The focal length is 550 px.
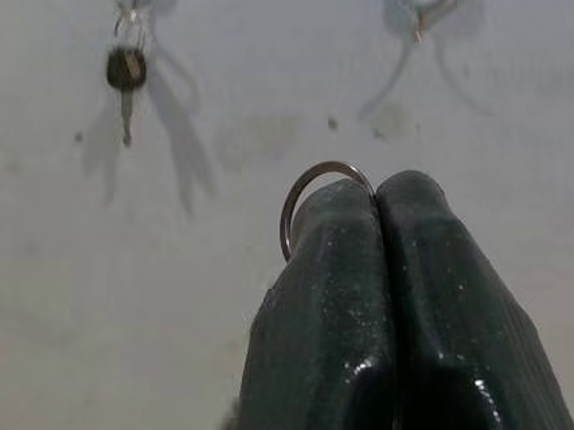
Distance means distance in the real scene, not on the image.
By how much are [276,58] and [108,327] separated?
1.141 feet

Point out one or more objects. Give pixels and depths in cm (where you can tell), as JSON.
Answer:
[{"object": "black-headed key", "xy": [125, 70], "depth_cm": 43.6}, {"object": "key ring", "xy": [311, 192]}]

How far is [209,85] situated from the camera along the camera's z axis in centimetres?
43.8

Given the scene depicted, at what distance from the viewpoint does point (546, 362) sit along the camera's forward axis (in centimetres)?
6.2

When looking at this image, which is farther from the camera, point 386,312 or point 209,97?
point 209,97

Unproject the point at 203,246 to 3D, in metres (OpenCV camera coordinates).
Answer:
(-0.075, 0.028, 0.496)

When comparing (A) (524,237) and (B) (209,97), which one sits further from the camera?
(B) (209,97)

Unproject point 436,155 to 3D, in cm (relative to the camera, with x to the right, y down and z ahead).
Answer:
(10.5, -4.2, 37.6)

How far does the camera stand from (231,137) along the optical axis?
44.5 centimetres

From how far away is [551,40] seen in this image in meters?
0.319

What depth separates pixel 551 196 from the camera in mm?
350

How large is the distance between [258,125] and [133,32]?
133mm

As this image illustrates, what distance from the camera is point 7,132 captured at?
55.8 centimetres

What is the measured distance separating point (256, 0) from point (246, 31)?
0.024 meters

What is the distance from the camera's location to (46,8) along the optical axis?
0.483 meters

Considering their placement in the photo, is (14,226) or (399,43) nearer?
(399,43)

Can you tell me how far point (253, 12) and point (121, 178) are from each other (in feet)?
0.669

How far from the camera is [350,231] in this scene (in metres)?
0.073
